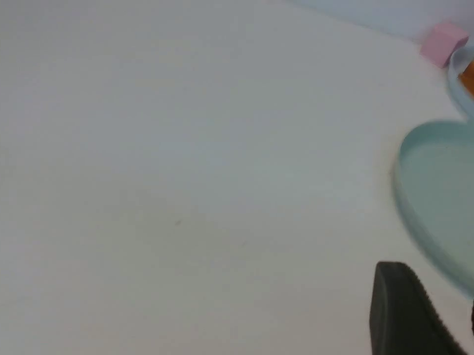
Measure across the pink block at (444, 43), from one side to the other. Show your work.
Real size ≈ 3.4 cm
Opposite edges: (430, 33), (454, 51)
Apparent size = sqrt((454 - 430)^2 + (51 - 33)^2) = 30 px
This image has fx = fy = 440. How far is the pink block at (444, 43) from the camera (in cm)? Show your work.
Distance = focal length * real size / apparent size = 440 * 3.4 / 30 = 49.9 cm
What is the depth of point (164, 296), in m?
0.228
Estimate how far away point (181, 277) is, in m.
0.239
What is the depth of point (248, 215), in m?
0.282
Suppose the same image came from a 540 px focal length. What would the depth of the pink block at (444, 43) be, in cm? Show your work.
Distance = focal length * real size / apparent size = 540 * 3.4 / 30 = 61.2 cm
